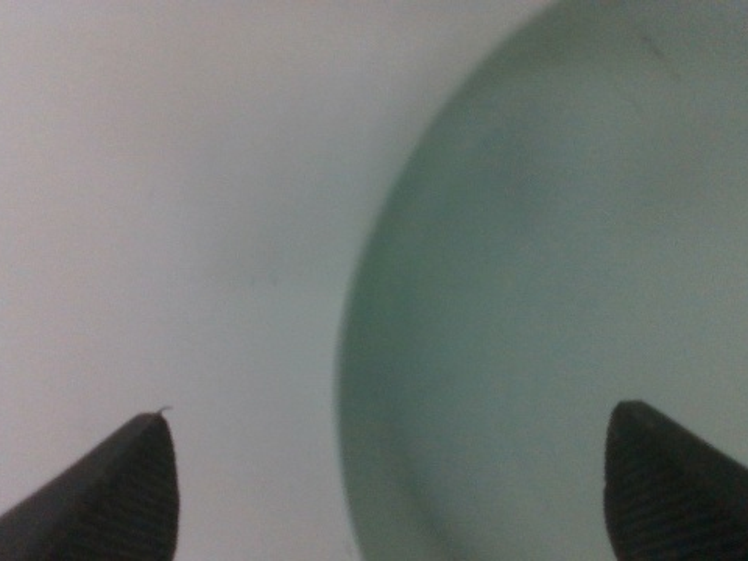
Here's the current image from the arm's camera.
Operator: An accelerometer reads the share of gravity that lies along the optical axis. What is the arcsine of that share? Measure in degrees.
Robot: 81 deg
